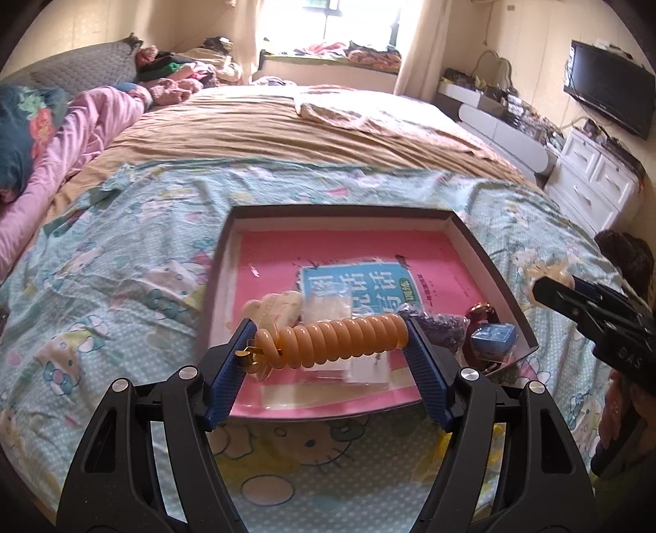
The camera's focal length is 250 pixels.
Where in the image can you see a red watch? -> I don't see any red watch in this image.
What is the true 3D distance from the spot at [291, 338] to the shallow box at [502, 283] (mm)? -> 260 millimeters.
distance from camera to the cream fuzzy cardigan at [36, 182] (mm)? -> There isn't a cream fuzzy cardigan in this view.
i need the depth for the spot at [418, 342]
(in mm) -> 95 millimeters.
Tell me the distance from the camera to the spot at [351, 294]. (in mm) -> 247 millimeters.
